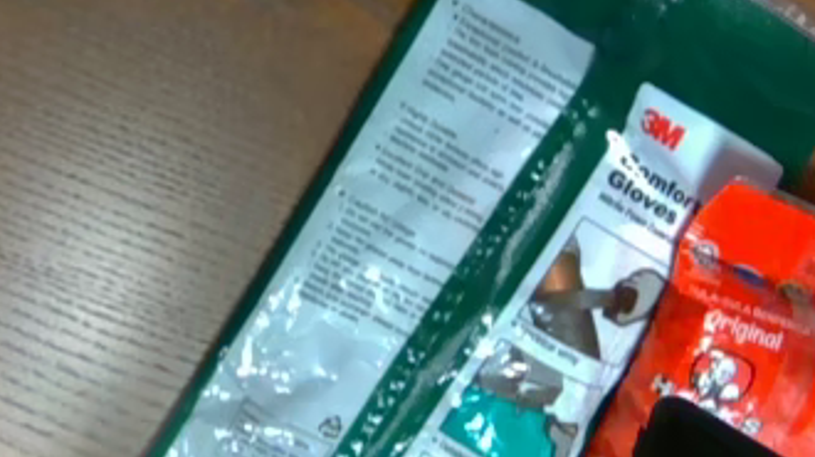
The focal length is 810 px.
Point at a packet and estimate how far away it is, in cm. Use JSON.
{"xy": [598, 80], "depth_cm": 25.1}
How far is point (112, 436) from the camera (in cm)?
28.3
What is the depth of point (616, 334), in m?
0.262
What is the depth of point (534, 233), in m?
0.256
